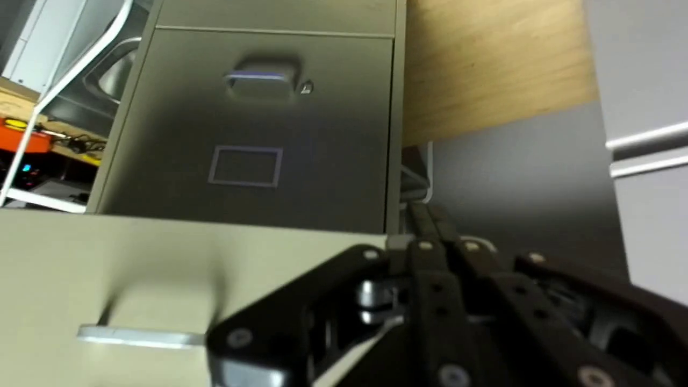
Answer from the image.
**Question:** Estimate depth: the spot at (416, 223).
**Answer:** 0.148 m

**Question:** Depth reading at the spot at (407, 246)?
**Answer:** 0.129 m

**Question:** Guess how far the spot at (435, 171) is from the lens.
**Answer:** 1.120 m

